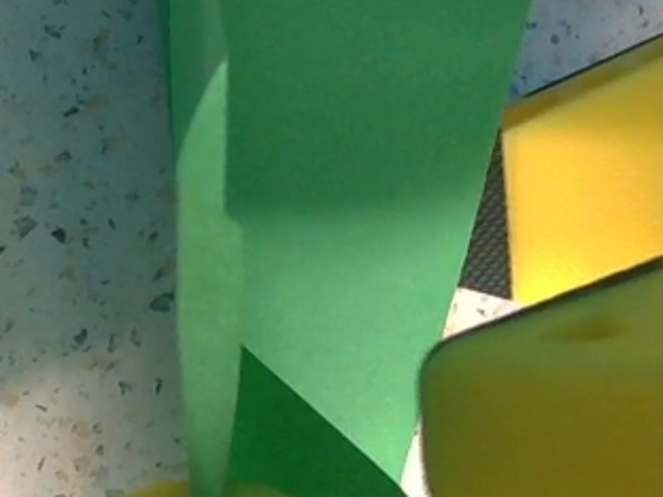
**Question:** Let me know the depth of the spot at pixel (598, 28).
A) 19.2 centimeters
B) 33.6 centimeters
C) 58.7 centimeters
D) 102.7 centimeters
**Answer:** A

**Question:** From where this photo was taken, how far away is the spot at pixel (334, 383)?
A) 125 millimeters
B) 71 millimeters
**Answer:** A

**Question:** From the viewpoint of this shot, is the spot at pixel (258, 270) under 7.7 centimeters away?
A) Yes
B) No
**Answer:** B

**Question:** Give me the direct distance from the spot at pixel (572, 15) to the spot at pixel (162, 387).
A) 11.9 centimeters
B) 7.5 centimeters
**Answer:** A

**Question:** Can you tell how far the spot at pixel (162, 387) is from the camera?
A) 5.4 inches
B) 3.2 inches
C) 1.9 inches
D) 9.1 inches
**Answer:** A

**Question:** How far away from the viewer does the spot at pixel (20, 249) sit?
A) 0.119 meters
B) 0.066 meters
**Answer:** A

